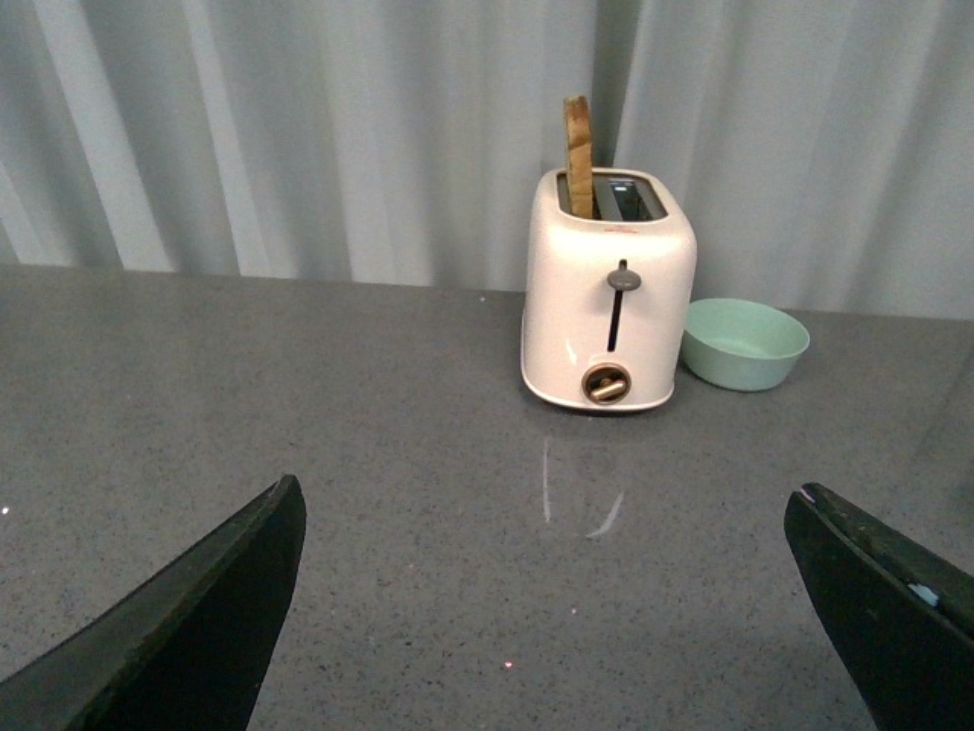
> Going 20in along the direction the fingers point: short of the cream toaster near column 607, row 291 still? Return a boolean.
False
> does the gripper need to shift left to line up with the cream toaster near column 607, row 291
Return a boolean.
False
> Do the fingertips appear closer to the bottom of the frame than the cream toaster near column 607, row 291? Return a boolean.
True
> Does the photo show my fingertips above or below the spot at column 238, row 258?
Below
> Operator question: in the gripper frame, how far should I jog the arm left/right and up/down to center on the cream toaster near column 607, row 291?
Right by 3.3in / down by 4.1in
